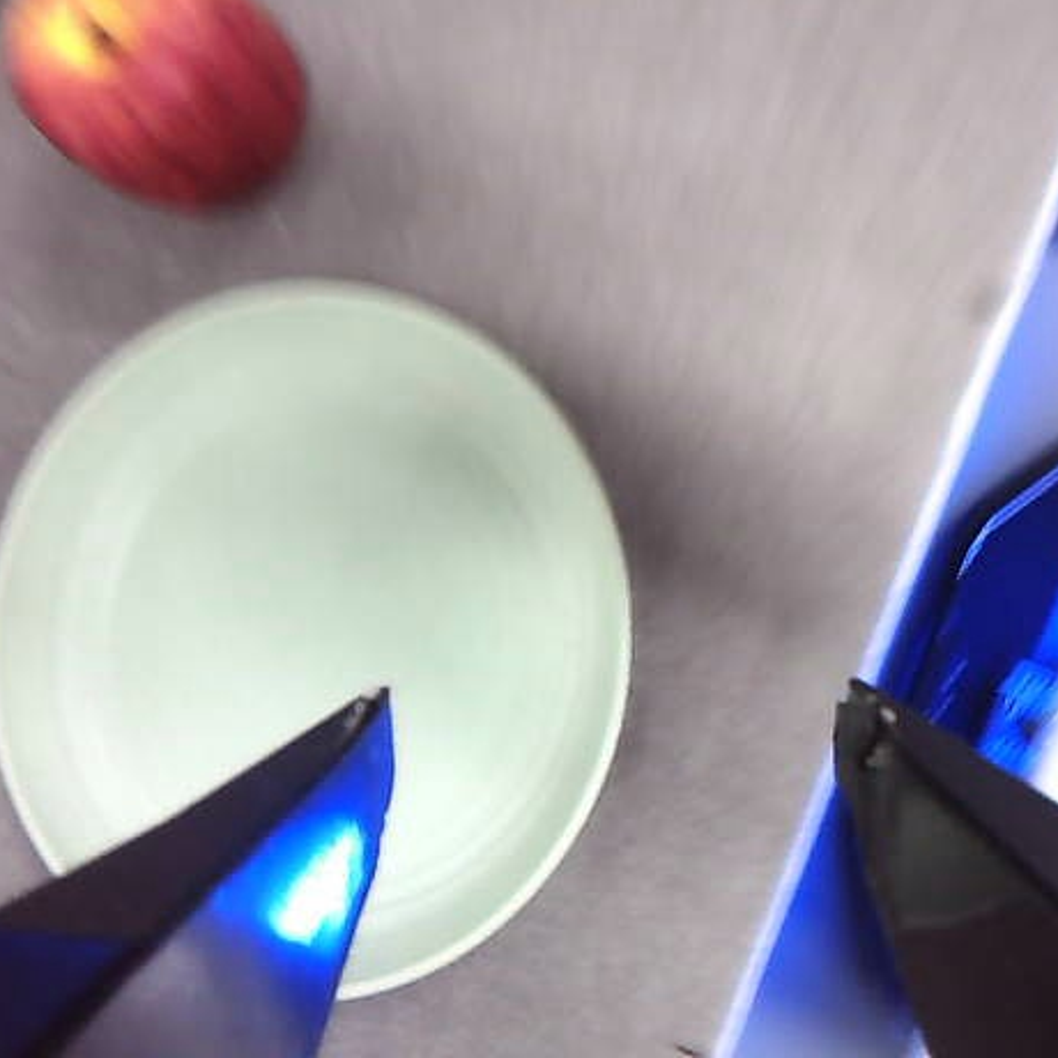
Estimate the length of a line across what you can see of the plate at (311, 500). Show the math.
Actual size ≈ 20.1 cm
Edge pixels: (15, 489), (613, 751)
Size in the image = sqrt((613 - 15)^2 + (751 - 489)^2) = 653 px
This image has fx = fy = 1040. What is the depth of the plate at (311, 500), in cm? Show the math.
Depth = focal length * actual size / size in the image = 1040 * 20.1 / 653 = 32.0 cm
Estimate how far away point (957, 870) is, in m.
0.10
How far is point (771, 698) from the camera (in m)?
0.30
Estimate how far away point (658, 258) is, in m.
0.32
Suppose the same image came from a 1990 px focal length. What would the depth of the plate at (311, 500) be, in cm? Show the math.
Depth = focal length * actual size / size in the image = 1990 * 20.1 / 653 = 61.3 cm
